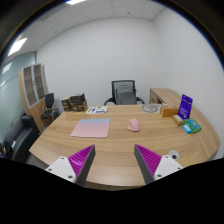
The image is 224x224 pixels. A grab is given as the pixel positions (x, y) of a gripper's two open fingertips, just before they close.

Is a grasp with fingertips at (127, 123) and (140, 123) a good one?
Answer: Yes

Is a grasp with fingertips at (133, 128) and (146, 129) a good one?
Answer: No

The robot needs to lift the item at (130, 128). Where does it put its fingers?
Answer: [[127, 126], [140, 126]]

